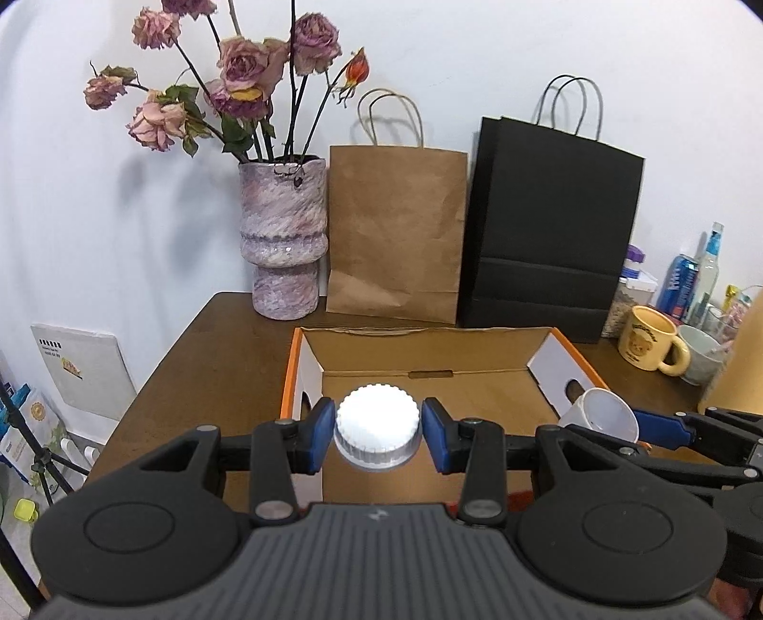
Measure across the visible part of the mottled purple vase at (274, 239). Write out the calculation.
Actual size ≈ 12.6 cm
Edges: (241, 240), (327, 238)
Size in pixels = sqrt((327 - 241)^2 + (240 - 238)^2) = 86 px
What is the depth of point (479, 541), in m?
0.050
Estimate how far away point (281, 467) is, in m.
0.076
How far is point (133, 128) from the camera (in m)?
0.284
